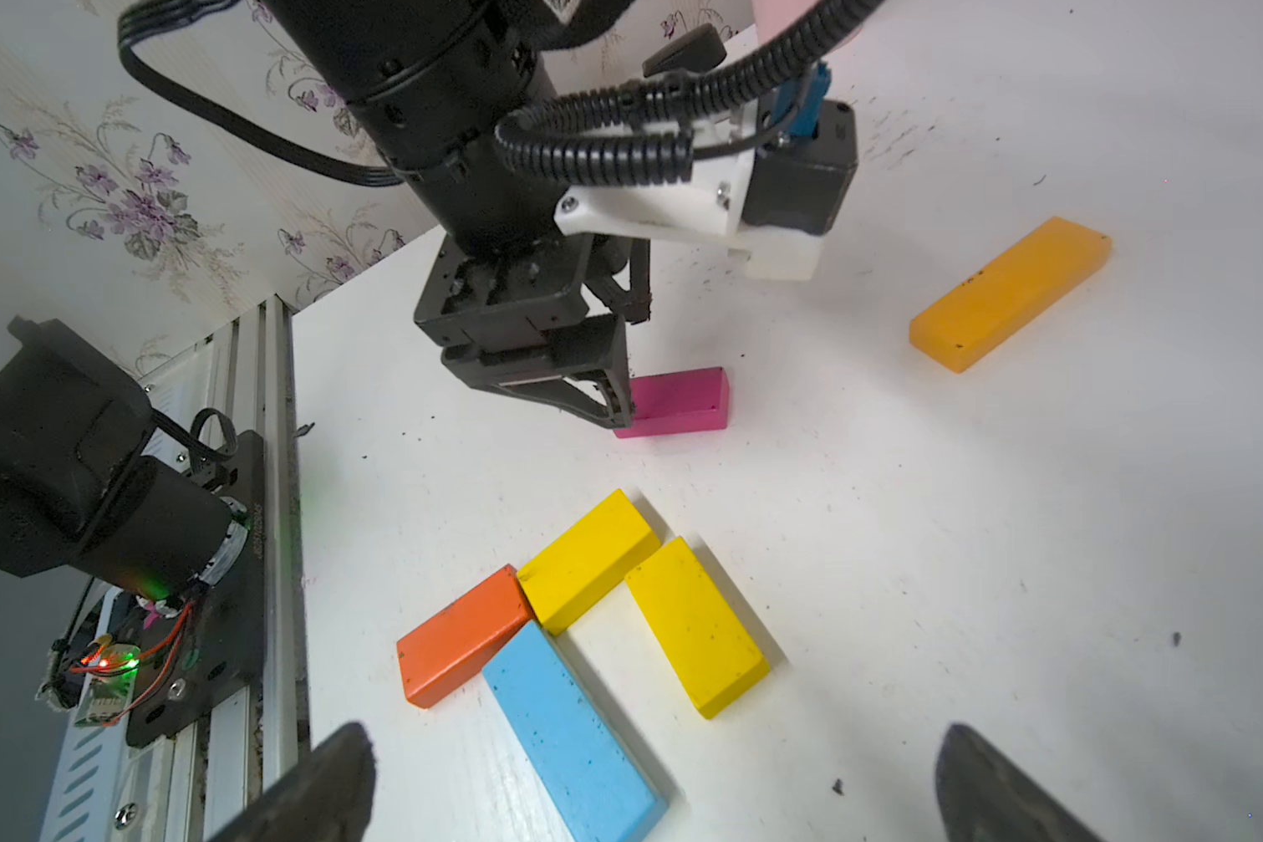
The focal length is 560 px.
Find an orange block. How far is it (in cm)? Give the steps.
Position in the image: (456, 640)
Edges: (403, 681), (524, 597)
Apparent size = sqrt((524 - 403)^2 + (681 - 597)^2) = 147 px
Actual size: about 6.2 cm
Depth = focal length * actual size / apparent size = 560 * 6.2 / 147 = 23.6 cm
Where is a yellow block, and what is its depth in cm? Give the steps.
Position in the image: (1047, 264)
Edges: (926, 354), (1092, 230)
Apparent size = sqrt((1092 - 926)^2 + (354 - 230)^2) = 207 px
Actual size: about 9.4 cm
Depth = focal length * actual size / apparent size = 560 * 9.4 / 207 = 25.4 cm
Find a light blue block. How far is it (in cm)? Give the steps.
Position in the image: (607, 801)
Edges: (537, 772), (604, 723)
Apparent size = sqrt((604 - 537)^2 + (772 - 723)^2) = 83 px
Actual size: about 2.9 cm
Depth = focal length * actual size / apparent size = 560 * 2.9 / 83 = 19.6 cm
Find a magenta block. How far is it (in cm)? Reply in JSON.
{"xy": [679, 404], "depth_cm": 28.4}
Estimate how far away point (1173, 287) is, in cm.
24.8
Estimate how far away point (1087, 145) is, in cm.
31.6
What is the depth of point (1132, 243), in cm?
26.8
